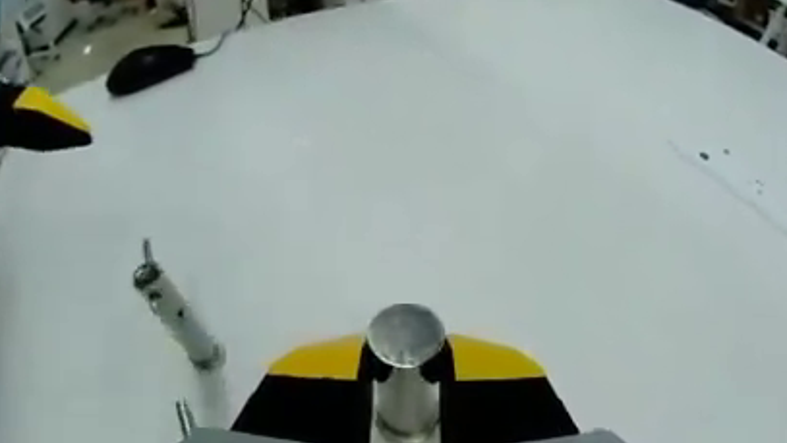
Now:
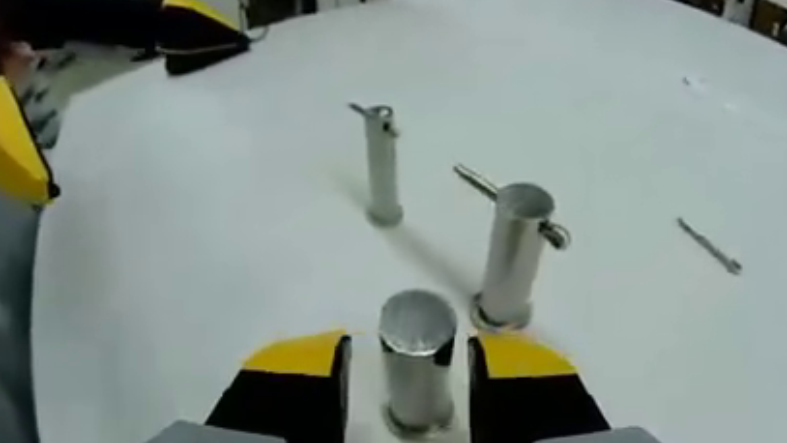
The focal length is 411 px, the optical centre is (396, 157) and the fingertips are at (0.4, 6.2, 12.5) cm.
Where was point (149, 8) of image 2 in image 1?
[4, 107]
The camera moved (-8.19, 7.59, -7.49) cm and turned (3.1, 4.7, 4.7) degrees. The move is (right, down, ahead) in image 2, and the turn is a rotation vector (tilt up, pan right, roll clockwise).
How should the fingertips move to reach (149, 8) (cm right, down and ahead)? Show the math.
Same point in image 1: (4, 107)
Lens distortion: too large to triangulate
Estimated depth ≈ 16.9 cm
Right of the camera ≈ -12.3 cm
Down from the camera ≈ -7.5 cm
Offset = (right, down, depth) − fingertips = (-12.3, -7.5, 16.9) − (0.4, 6.2, 12.5) = (-12.7, -13.7, 4.4) cm
If I closed now, would that point be between the fingertips? no
